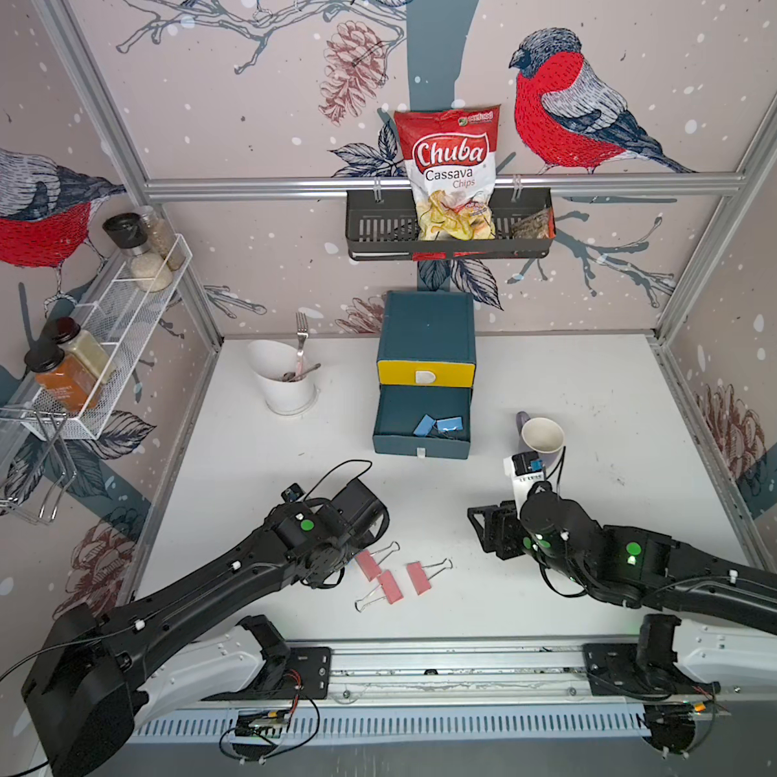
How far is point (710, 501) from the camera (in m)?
0.941
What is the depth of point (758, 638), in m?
0.562
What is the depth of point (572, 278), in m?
1.172
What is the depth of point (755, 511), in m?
0.955
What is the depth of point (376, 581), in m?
0.839
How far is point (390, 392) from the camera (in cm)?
100.1
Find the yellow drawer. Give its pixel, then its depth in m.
(396, 373), 0.901 m
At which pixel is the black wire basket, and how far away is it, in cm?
(524, 233), 91.3 cm
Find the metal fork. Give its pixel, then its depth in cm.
(303, 322), 104.3 cm
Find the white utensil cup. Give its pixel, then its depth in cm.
(296, 393), 102.6 cm
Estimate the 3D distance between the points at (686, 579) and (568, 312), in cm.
83.7
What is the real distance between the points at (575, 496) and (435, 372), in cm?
38.1
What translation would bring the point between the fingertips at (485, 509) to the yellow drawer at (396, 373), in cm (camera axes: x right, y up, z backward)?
-14.9, 22.1, -14.2
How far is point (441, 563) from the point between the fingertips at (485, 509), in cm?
17.3
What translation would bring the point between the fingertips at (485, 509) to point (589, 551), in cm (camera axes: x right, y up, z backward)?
9.1, 1.1, 20.8
